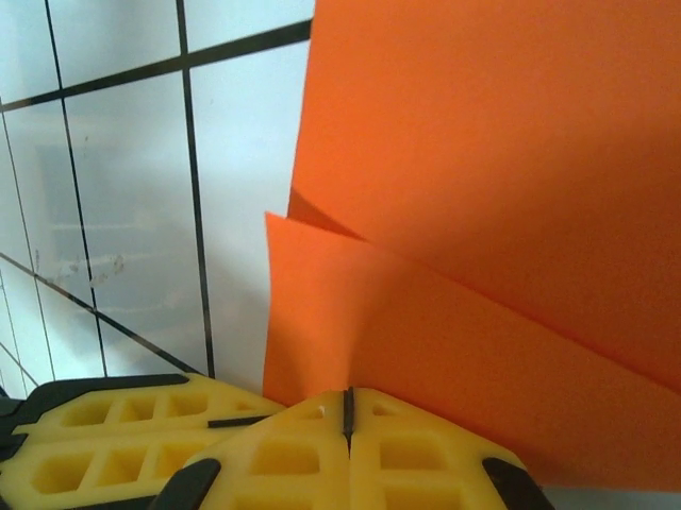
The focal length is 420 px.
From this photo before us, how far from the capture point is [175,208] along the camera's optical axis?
13.4 centimetres

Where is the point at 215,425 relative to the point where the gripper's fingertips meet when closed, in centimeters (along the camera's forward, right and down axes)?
(0.8, -3.2, 0.6)

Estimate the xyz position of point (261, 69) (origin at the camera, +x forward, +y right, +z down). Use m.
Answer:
(0.097, -0.018, -0.044)

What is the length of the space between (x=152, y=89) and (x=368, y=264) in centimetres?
9.6

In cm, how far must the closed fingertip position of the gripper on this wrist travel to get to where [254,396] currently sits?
3.3

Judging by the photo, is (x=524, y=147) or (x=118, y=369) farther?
(x=118, y=369)

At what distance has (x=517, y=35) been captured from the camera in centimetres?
6.0

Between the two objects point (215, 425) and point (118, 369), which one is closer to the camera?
point (215, 425)

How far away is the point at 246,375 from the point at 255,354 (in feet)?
0.034

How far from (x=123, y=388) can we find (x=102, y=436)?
0.065ft

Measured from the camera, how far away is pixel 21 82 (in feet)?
0.684

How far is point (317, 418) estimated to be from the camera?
0.078 meters

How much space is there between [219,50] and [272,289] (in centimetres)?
6.2

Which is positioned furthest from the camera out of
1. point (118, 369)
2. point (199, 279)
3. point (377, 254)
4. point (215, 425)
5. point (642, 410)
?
point (118, 369)

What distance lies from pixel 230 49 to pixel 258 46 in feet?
0.034

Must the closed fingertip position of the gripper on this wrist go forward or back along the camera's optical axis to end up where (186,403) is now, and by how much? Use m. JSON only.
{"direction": "forward", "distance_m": 0.021}

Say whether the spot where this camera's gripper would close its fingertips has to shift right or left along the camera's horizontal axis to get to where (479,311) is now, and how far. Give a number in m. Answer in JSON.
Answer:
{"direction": "right", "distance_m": 0.021}

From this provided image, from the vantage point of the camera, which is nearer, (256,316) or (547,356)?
(547,356)

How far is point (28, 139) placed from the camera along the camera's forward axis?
0.723 ft

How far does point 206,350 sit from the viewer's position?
5.46 inches

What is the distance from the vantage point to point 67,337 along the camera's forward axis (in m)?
0.246

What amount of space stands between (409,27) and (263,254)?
63 mm

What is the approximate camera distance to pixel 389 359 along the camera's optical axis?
83 millimetres

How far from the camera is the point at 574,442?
0.064 metres

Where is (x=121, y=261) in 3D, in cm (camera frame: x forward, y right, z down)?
(17.0, -8.9, 0.1)

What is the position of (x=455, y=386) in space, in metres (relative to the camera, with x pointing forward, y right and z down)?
(0.075, 0.021, 0.023)

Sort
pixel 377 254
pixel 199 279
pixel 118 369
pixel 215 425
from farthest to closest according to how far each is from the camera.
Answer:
pixel 118 369 > pixel 199 279 > pixel 215 425 > pixel 377 254
